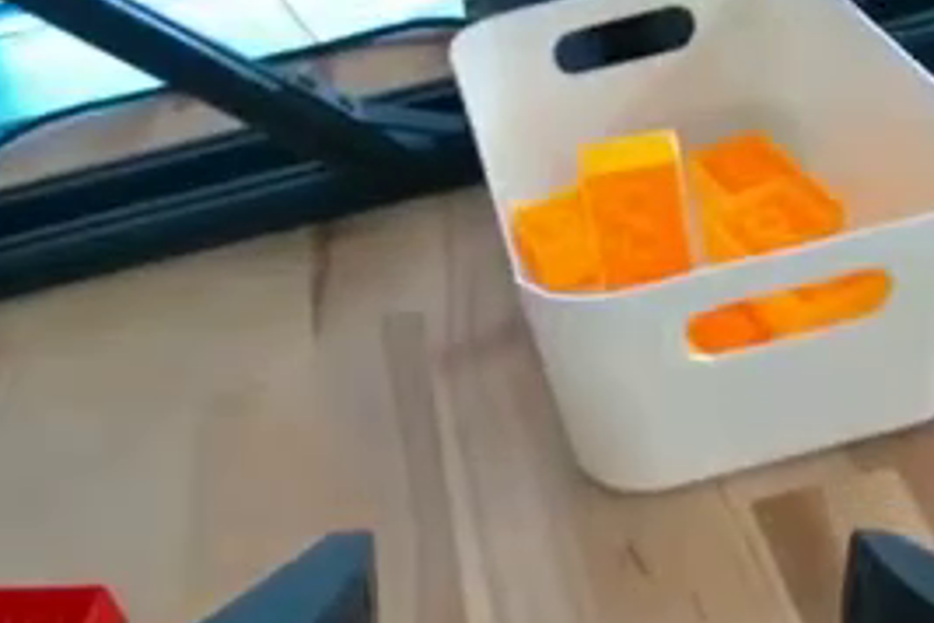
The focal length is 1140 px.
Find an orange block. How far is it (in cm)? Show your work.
Position in the image: (627, 169)
Endpoints: (590, 218), (683, 203)
Span in the image = sqrt((683 - 590)^2 + (218 - 203)^2) = 94 px
True span: about 3.1 cm
Distance = focal length * true span / span in the image = 1140 * 3.1 / 94 = 37.6 cm
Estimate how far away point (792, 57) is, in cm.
44.3
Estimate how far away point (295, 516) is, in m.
0.364
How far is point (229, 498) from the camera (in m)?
0.376
